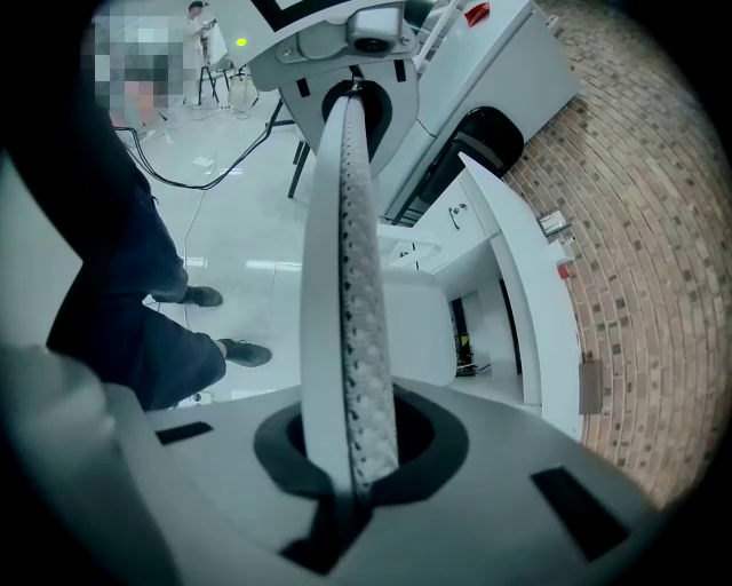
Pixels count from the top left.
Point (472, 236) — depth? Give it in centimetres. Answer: Around 52.9 centimetres.
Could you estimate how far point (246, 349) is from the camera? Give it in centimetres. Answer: I'd estimate 62.5 centimetres.
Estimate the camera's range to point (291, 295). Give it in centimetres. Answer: Approximately 83.1 centimetres.
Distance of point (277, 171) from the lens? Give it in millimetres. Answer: I'd say 1075 millimetres.
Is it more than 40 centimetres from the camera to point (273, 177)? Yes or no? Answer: Yes.
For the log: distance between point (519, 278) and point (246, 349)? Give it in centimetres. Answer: 99.1 centimetres
